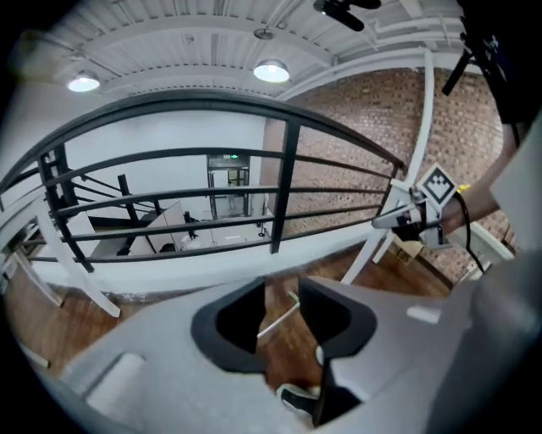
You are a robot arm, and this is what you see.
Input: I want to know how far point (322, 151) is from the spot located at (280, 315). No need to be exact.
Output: 268 cm
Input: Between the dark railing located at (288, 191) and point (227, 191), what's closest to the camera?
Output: Point (227, 191)
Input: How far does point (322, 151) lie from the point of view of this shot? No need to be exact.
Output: 232 cm
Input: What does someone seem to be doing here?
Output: Holding or operating a hand-held gripper
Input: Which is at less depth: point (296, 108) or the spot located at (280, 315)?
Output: Point (296, 108)
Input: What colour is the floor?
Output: The floor is brown.
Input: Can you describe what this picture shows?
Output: A wide, rounded view from a gripper camera shows its dark jaws over a wooden floor, with a metal railing, a brick wall and a white ceiling with hanging lamps beyond.
